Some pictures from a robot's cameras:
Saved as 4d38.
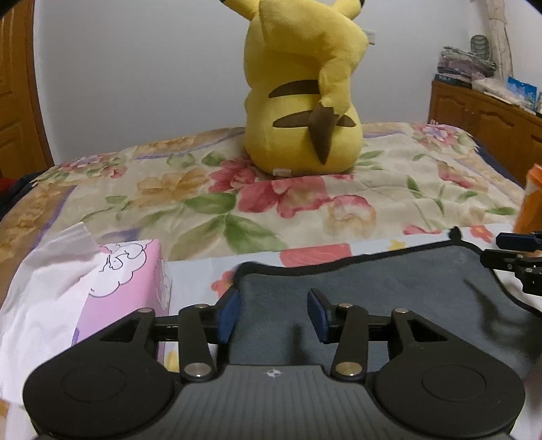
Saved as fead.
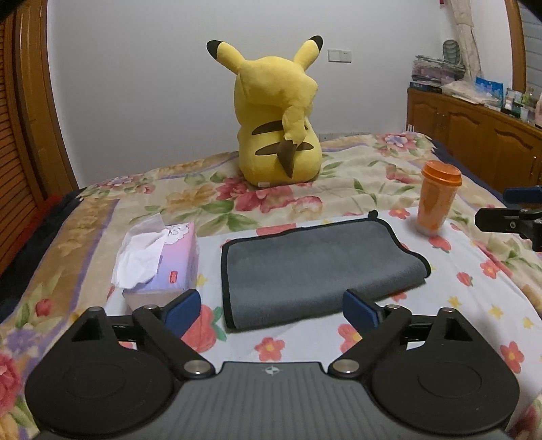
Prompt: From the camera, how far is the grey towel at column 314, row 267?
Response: About 36.5 cm.

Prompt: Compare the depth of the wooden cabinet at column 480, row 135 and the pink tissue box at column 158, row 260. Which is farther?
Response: The wooden cabinet.

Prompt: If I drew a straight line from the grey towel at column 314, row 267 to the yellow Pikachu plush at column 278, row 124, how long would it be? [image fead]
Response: About 39.6 cm.

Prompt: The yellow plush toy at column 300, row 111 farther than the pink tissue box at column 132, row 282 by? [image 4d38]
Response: About 24.1 cm.

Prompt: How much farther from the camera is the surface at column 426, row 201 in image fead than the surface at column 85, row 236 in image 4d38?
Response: 25.1 cm.

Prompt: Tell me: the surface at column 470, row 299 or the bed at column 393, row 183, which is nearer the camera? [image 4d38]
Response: The surface at column 470, row 299.

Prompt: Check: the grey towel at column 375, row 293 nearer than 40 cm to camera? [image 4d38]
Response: Yes.

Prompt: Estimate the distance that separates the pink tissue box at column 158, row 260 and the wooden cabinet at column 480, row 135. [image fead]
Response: About 160.5 cm.

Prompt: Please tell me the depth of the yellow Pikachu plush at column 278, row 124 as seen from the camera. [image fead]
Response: About 59.1 cm.

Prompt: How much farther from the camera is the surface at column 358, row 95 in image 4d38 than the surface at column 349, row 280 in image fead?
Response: 103.6 cm.

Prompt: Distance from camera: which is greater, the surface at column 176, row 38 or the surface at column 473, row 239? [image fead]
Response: The surface at column 176, row 38.

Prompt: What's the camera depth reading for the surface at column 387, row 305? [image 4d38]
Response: About 18.8 cm.

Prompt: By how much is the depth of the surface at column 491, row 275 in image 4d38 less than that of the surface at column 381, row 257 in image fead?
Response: 16.8 cm.

